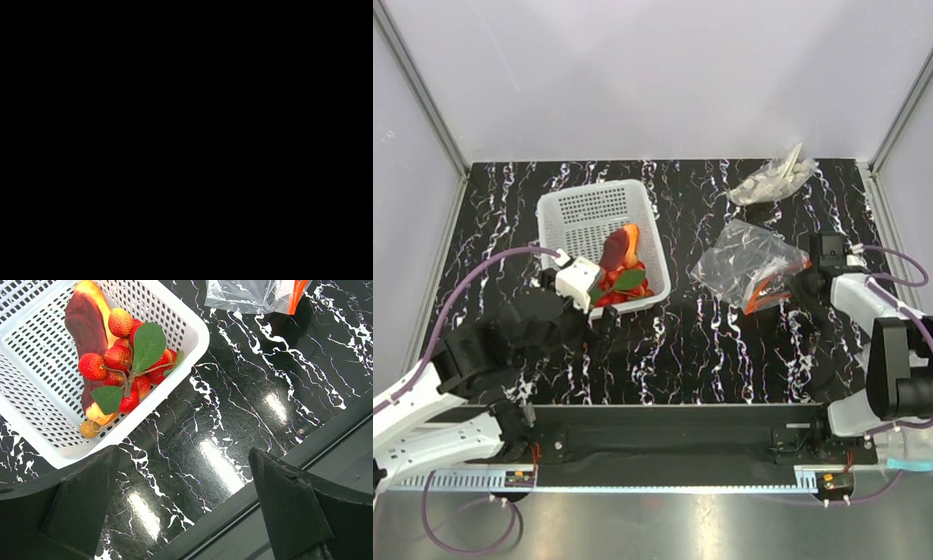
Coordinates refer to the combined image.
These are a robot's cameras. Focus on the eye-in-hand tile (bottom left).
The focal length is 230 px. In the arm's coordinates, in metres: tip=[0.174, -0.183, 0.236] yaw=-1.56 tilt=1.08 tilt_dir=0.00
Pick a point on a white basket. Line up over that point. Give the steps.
White basket: at (195, 335)
Going straight down, the gripper lands at: (180, 463)
Error right in the image ≈ 0.017 m
Error up in the image ≈ 0.168 m
Image right, in the arm's axes = (cos(yaw), sin(yaw)) = (cos(-1.56), sin(-1.56)) = (0.011, -1.000)
Image up, in the arm's axes = (-sin(yaw), cos(yaw)) = (1.000, 0.011)
Move = error right × image right + error up × image up = 0.017 × (0.011, -1.000) + 0.168 × (1.000, 0.011) = (0.168, -0.015) m
Target = tip + move = (0.174, -0.183) + (0.168, -0.015) = (0.342, -0.198) m
Distance to move = √(0.168² + (-0.015)²) = 0.169 m
Lined up before the move (within 0.02 m)? 0.169 ≥ 0.02, so no
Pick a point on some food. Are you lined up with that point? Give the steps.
Food: at (119, 356)
Going straight down, the gripper lands at: (180, 463)
Error right in the image ≈ -0.084 m
Error up in the image ≈ 0.133 m
Image right, in the arm's axes = (cos(yaw), sin(yaw)) = (cos(-1.56), sin(-1.56)) = (0.011, -1.000)
Image up, in the arm's axes = (-sin(yaw), cos(yaw)) = (1.000, 0.011)
Move = error right × image right + error up × image up = -0.084 × (0.011, -1.000) + 0.133 × (1.000, 0.011) = (0.132, 0.085) m
Target = tip + move = (0.174, -0.183) + (0.132, 0.085) = (0.306, -0.098) m
Distance to move = √(0.132² + 0.085²) = 0.157 m
Lined up (within 0.02 m)? 0.157 ≥ 0.02, so no
